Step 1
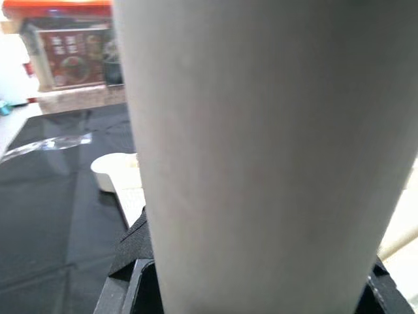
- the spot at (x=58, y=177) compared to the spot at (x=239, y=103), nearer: spot at (x=239, y=103)
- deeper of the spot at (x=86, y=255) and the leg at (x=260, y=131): spot at (x=86, y=255)
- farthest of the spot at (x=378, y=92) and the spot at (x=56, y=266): spot at (x=56, y=266)
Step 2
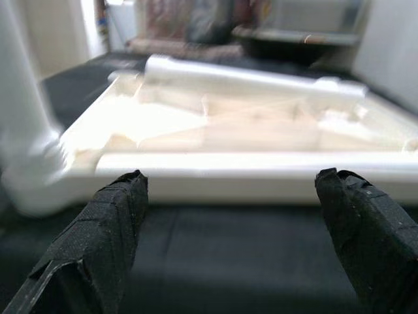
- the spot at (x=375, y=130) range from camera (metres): 0.441
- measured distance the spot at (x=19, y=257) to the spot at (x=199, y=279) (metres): 0.143
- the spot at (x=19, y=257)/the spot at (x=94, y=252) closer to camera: spot at (x=94, y=252)
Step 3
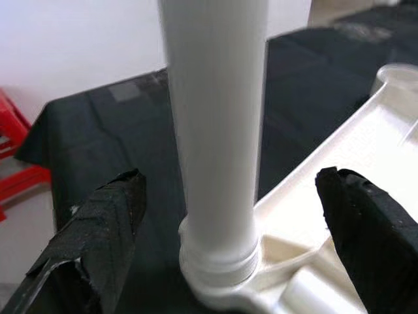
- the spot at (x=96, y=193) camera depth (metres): 0.081
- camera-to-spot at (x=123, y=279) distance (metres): 0.077
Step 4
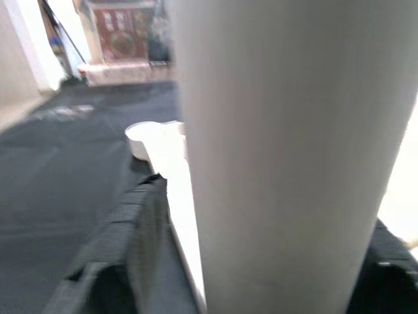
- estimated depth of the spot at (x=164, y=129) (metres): 0.338
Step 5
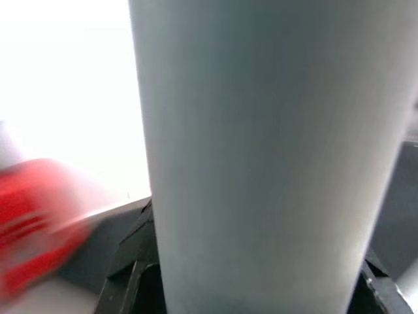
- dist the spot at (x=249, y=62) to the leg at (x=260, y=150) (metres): 0.013
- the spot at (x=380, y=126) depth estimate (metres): 0.042
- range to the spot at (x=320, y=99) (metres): 0.038
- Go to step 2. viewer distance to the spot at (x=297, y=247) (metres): 0.227
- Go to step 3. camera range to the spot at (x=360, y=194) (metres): 0.078
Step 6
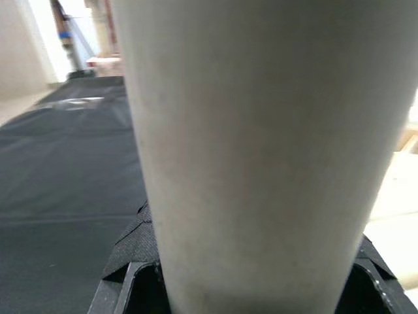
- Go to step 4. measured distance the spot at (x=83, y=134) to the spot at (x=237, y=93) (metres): 0.460
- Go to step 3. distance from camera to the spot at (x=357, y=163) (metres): 0.256
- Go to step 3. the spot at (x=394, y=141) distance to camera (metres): 0.269
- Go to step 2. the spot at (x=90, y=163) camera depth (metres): 0.249
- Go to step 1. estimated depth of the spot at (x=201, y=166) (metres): 0.045
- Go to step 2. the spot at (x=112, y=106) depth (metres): 0.403
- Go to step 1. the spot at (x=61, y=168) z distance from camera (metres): 0.391
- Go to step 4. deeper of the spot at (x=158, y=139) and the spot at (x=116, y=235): spot at (x=158, y=139)
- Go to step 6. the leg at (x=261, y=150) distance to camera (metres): 0.043
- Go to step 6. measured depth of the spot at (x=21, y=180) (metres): 0.346
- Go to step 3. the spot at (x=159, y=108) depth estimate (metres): 0.388
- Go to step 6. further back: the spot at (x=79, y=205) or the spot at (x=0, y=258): spot at (x=79, y=205)
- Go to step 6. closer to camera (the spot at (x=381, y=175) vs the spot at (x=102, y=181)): spot at (x=381, y=175)
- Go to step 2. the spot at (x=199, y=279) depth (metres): 0.197
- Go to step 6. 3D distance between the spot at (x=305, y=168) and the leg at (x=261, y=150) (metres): 0.008
